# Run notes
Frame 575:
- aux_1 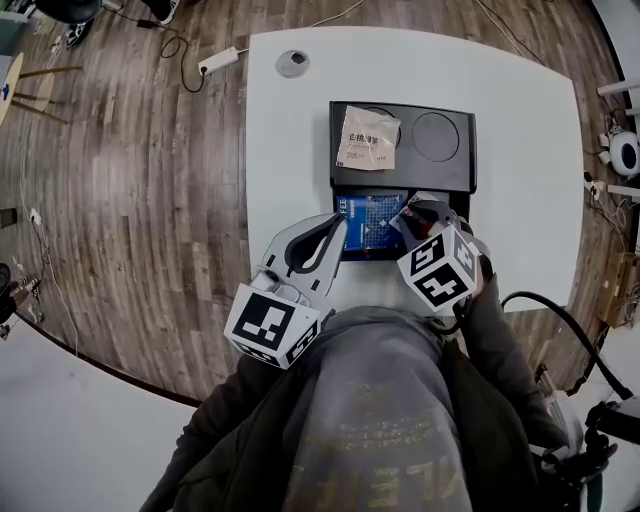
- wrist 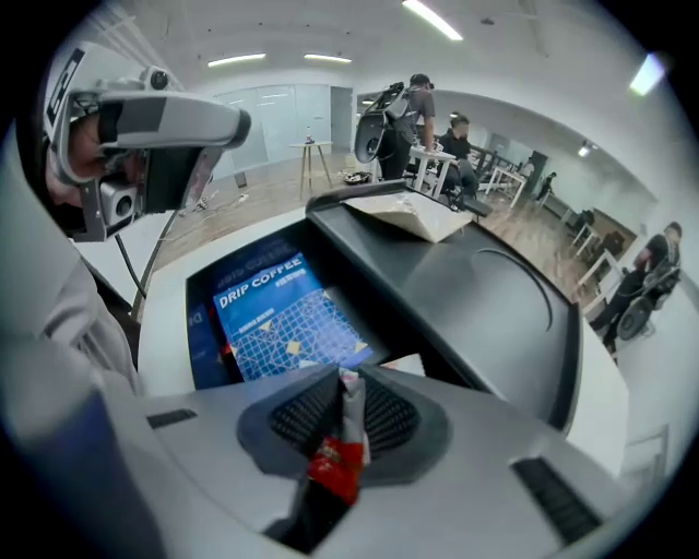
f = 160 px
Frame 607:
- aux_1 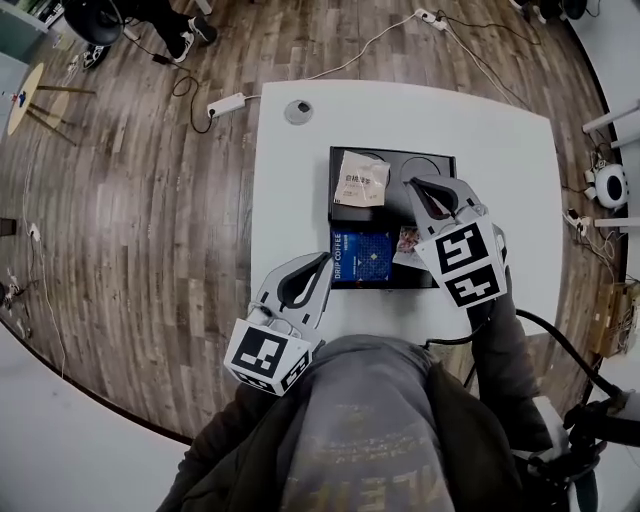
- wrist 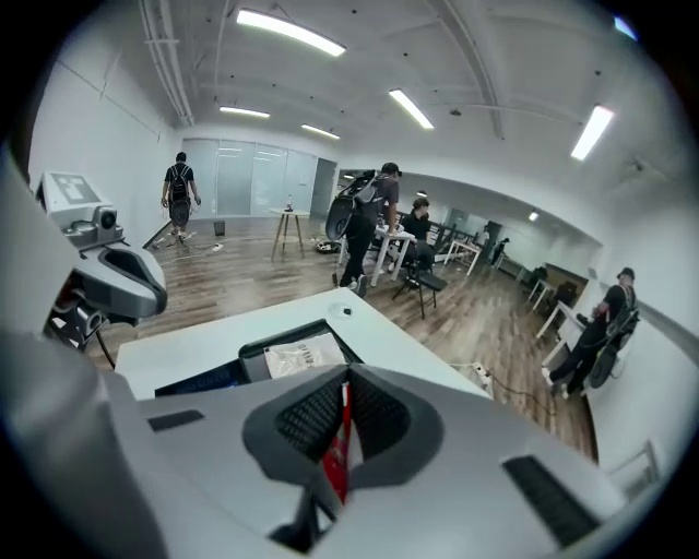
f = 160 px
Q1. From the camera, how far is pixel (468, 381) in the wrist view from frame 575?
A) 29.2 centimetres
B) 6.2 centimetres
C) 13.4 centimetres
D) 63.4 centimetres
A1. B

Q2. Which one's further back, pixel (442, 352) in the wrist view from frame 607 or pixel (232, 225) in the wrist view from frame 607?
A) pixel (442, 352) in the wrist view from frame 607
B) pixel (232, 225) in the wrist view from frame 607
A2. B

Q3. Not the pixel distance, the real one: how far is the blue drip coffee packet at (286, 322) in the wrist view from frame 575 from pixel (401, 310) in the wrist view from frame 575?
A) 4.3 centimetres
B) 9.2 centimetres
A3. B

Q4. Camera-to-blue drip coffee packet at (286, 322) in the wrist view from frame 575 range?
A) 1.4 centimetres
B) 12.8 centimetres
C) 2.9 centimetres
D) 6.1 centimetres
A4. B

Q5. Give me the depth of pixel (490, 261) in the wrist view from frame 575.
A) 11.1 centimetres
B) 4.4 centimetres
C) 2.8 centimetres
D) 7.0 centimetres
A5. A

